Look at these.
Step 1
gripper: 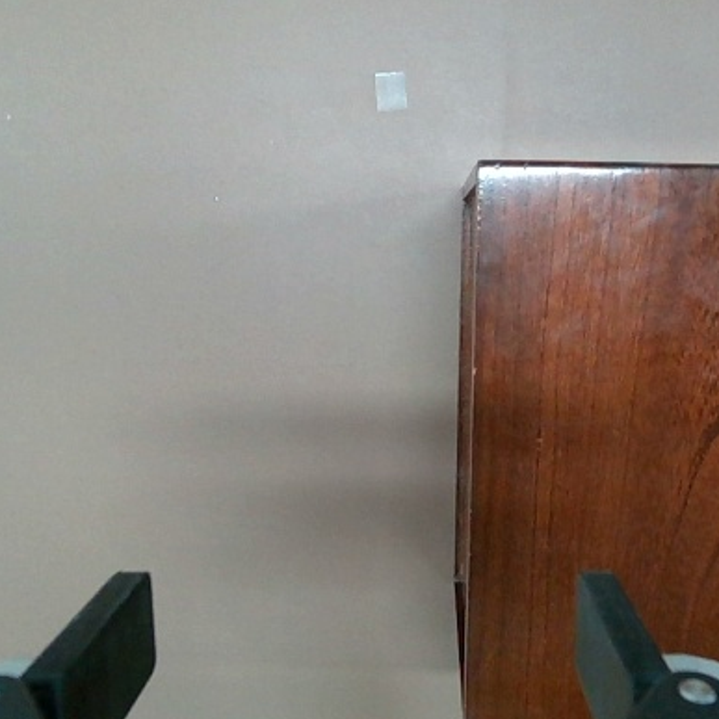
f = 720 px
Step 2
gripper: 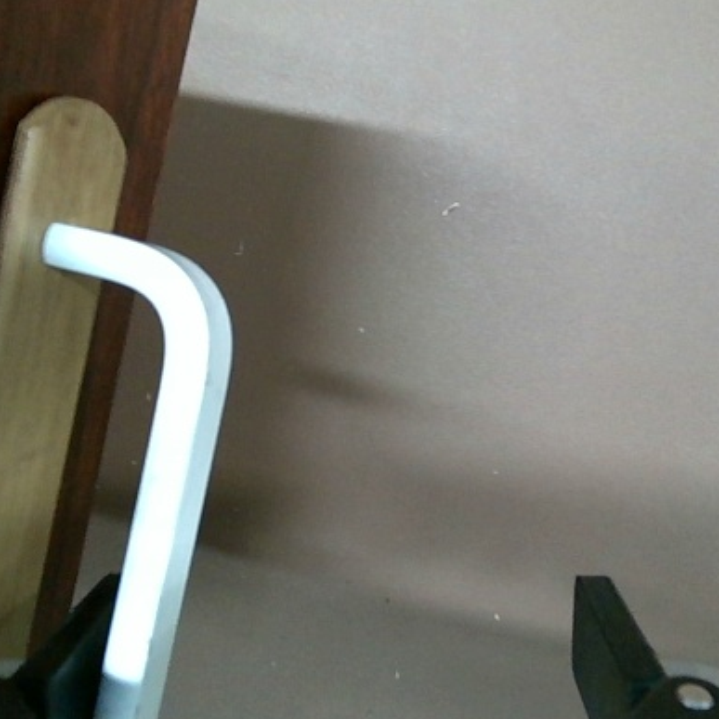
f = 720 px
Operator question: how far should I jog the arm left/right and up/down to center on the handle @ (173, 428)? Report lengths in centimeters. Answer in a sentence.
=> In the plane at right angles to the fingers, the tool must move to align with the handle @ (173, 428) by 2.6cm to the left and 5.1cm up.
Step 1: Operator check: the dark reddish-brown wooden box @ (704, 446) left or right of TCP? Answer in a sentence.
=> Relative to my fingers, the dark reddish-brown wooden box @ (704, 446) is on my right.
